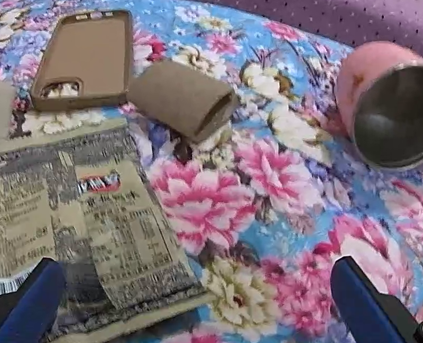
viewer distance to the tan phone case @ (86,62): 24.0 centimetres.
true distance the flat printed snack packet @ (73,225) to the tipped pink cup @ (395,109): 21.6 centimetres.
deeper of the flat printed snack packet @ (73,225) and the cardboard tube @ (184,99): The cardboard tube.
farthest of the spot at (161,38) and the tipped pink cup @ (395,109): The spot at (161,38).
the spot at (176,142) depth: 19.0 centimetres.
